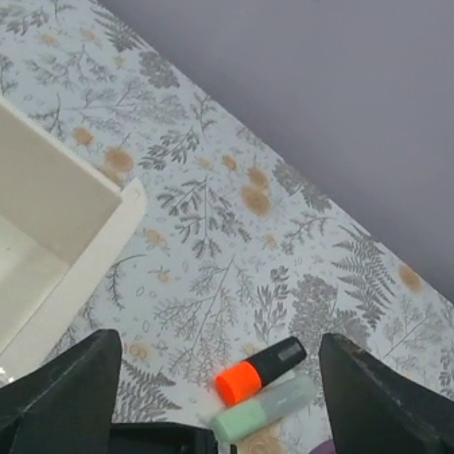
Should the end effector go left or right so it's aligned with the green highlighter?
right

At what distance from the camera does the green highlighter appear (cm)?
42.9

